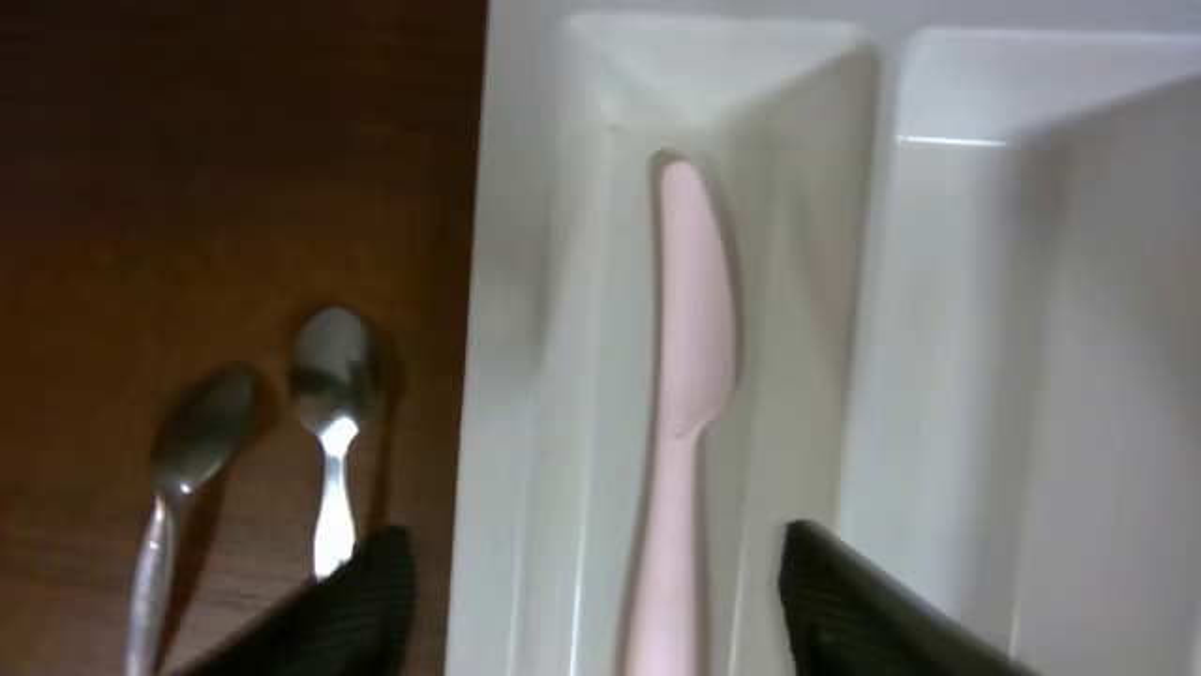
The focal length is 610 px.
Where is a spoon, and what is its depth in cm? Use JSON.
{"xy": [207, 430], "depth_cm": 20.5}
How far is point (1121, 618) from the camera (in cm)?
15.0
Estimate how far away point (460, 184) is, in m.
0.20
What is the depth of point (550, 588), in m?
0.19
